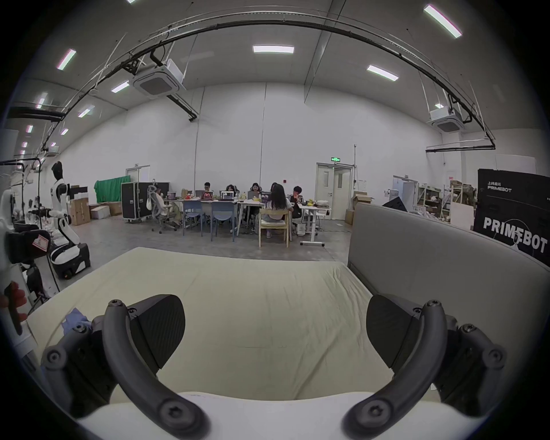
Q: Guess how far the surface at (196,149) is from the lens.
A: 18.2 ft
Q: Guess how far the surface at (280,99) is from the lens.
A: 17.2 ft
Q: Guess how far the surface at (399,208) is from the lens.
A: 10.7 ft
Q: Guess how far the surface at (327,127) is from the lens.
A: 18.1 ft
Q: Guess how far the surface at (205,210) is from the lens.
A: 11.7 ft
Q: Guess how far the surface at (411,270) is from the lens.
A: 1.8 ft
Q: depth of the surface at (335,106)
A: 17.4 ft
